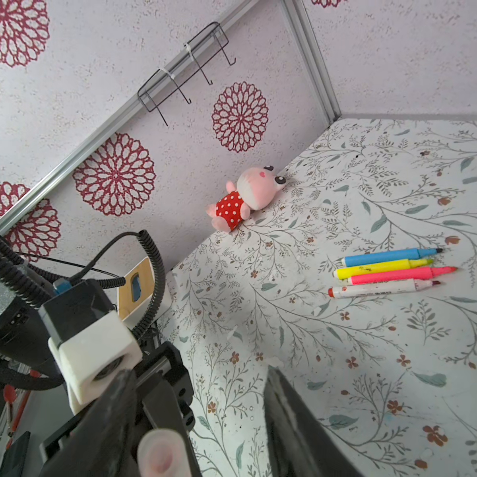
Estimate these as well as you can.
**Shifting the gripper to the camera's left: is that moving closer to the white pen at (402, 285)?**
no

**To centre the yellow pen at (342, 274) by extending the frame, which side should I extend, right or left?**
right

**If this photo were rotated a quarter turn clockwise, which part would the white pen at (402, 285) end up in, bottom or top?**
bottom

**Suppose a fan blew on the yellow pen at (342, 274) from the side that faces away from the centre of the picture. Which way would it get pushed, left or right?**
left

